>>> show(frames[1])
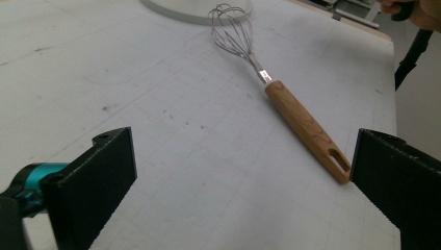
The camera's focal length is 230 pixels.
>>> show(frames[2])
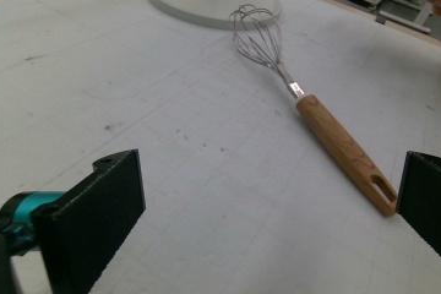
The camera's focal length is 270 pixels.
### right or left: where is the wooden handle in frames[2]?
right

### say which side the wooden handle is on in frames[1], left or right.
right

